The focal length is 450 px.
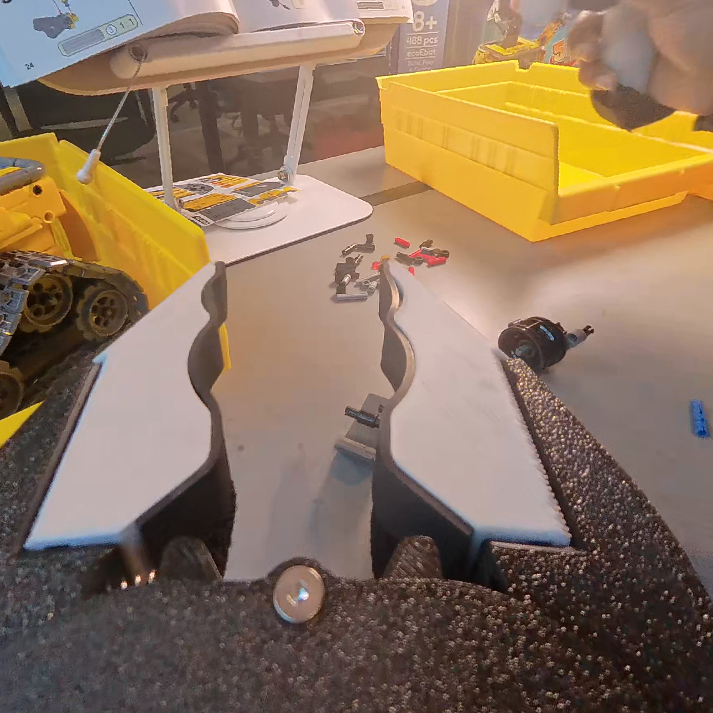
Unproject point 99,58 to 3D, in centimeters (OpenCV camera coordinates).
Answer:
(-17.0, -19.7, 25.7)

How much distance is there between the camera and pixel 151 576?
0.220 feet

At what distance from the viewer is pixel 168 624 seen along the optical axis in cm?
5.1

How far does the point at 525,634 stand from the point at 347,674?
20mm

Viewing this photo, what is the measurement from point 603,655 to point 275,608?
3.8 centimetres

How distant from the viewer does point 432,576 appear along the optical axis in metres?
0.062

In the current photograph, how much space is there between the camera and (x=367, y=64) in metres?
1.447

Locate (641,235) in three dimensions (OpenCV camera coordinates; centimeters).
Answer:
(25.0, -11.3, 41.8)

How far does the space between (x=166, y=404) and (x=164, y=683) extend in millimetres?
45

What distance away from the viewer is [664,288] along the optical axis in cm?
35.3

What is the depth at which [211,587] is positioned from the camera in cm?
5.4

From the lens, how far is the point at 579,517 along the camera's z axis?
0.234 ft

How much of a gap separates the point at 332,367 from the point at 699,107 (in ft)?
0.850

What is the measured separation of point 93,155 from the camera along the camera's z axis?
0.270 meters

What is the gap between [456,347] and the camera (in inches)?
3.94

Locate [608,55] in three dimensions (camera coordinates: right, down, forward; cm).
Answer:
(15.1, -18.5, 27.0)
